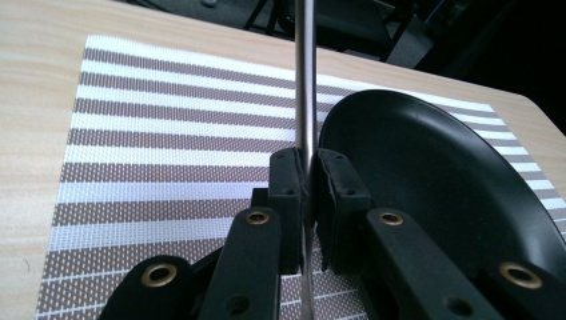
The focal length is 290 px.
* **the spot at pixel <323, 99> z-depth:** 25.2 cm
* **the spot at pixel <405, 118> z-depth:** 25.0 cm
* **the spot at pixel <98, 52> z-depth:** 18.9 cm
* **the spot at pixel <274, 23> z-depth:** 81.2 cm
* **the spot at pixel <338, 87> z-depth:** 27.1 cm
